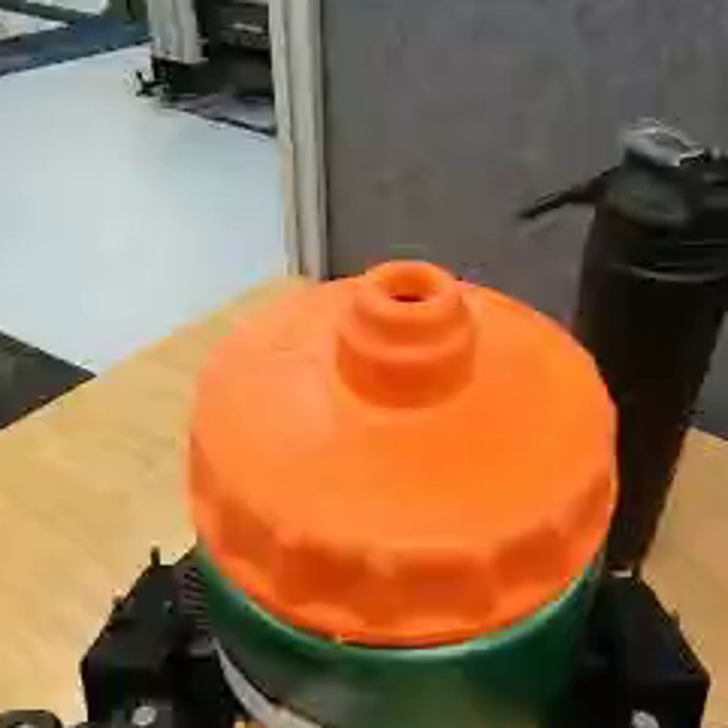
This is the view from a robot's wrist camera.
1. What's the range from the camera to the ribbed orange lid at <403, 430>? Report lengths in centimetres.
About 9.6 centimetres.
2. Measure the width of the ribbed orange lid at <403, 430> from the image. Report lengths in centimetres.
Somewhere near 5.9 centimetres.
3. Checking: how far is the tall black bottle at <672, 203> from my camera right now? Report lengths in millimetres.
About 313 millimetres from the camera.
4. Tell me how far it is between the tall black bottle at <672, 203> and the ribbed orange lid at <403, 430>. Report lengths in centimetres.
Estimated: 26.5 centimetres.
